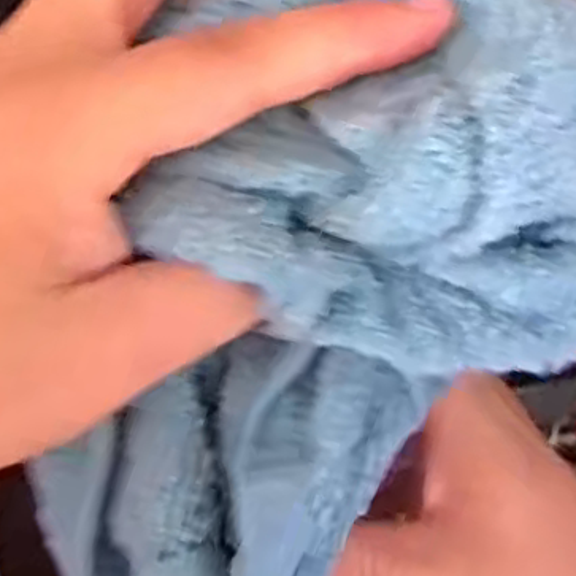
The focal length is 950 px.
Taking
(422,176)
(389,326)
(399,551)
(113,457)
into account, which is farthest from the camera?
(399,551)

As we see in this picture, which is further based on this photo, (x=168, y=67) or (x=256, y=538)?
(x=256, y=538)

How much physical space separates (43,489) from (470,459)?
110 millimetres

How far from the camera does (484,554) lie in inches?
10.30

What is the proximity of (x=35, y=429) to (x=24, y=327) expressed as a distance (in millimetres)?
26

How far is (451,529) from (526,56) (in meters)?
0.136

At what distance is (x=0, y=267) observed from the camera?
175 millimetres

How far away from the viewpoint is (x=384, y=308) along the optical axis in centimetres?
19.7

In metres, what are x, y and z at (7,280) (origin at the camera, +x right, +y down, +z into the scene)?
(-0.050, -0.002, 0.176)

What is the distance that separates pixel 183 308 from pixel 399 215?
0.173ft

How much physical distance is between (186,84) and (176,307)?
48mm

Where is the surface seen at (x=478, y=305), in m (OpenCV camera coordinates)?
(0.039, 0.003, 0.196)

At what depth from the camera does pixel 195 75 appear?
0.573 feet

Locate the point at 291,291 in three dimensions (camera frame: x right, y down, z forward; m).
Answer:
(0.001, 0.000, 0.176)

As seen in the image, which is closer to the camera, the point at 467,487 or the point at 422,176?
the point at 422,176

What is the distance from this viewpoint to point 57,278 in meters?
0.181

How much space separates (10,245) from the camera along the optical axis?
0.174 meters

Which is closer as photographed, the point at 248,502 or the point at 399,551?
the point at 248,502

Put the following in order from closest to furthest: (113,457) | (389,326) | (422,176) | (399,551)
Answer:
(422,176) → (389,326) → (113,457) → (399,551)

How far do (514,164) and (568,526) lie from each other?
0.135 metres

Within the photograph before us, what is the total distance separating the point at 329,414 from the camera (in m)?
0.214

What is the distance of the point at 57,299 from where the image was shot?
0.183m

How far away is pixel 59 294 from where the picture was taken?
183 mm
